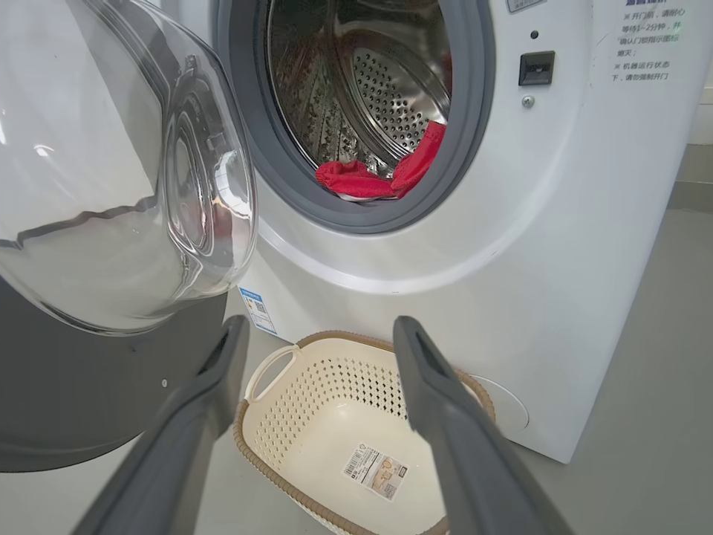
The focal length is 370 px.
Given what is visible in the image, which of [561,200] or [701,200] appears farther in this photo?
[701,200]

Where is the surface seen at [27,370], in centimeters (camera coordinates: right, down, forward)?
(-19.0, 6.0, 18.4)

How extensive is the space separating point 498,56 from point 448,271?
19.7 cm

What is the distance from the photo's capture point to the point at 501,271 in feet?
1.148

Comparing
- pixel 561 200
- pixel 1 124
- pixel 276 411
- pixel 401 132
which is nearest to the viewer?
pixel 1 124

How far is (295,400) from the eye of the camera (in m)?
0.533

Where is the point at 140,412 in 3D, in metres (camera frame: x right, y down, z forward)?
(-0.173, 0.116, 0.269)

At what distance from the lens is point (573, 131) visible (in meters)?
0.262

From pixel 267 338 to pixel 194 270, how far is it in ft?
1.558

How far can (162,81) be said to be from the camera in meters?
0.267

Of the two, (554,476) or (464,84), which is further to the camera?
(554,476)

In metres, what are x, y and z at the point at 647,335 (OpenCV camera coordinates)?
(0.448, 0.106, 0.615)

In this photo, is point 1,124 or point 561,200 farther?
point 561,200

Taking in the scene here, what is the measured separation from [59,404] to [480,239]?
35.4 cm

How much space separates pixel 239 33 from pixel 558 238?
1.291 ft

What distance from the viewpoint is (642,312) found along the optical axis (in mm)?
649

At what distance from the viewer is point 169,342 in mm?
303

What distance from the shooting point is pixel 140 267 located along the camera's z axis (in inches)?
9.74

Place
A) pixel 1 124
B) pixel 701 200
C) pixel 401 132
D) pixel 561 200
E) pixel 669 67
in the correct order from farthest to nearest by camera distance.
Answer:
pixel 701 200 > pixel 401 132 > pixel 561 200 > pixel 669 67 > pixel 1 124

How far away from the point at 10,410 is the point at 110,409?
0.237 ft

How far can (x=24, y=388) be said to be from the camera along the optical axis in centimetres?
18.2

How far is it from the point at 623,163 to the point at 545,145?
5.1cm

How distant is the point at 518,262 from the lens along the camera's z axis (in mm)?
336
